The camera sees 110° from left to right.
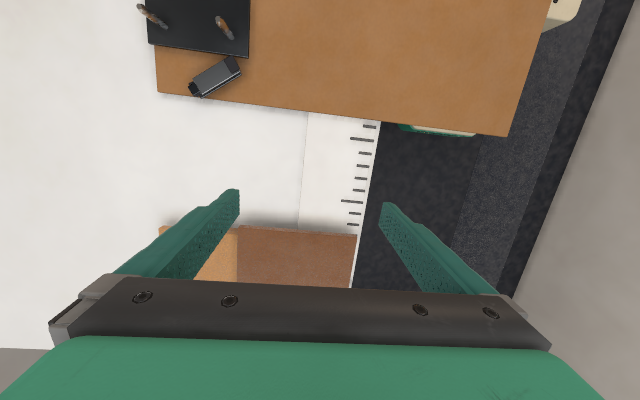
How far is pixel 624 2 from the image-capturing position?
3.585 ft

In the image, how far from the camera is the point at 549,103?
47.31 inches

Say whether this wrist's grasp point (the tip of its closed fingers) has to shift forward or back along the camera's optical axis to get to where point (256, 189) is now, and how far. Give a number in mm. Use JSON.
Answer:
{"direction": "forward", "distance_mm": 281}

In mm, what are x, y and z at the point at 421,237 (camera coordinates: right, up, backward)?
(65, -24, -146)

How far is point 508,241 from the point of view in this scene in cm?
142.2

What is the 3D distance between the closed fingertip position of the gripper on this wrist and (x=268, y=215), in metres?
0.319

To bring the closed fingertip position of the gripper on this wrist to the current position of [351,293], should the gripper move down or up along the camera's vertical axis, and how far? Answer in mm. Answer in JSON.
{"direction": "down", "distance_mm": 24}

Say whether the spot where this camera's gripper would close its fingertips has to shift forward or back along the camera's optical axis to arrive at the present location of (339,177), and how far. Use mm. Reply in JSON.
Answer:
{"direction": "forward", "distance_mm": 280}

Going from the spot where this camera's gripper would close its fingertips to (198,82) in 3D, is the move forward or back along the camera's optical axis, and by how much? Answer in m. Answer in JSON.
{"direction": "forward", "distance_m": 0.195}

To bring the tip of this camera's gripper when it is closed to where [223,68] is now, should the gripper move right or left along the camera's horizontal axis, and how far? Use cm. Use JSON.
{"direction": "left", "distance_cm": 16.2}

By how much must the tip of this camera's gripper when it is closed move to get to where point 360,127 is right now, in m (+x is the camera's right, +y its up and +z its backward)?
(0.090, 0.155, -0.253)

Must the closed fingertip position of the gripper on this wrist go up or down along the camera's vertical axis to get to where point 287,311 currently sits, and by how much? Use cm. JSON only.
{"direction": "down", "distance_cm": 2.5}

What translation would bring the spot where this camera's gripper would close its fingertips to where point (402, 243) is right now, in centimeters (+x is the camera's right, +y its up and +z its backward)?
(6.7, -2.4, 4.4)

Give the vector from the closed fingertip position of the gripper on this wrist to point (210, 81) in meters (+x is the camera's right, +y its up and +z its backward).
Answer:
(-0.187, 0.218, -0.196)

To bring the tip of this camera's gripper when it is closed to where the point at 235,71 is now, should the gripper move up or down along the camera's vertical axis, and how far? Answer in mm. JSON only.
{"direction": "up", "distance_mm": 232}

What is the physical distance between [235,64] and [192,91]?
0.093 m

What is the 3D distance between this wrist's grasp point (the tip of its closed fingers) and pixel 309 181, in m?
0.283

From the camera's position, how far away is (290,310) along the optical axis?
0.066 meters

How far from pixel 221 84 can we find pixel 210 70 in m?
0.026
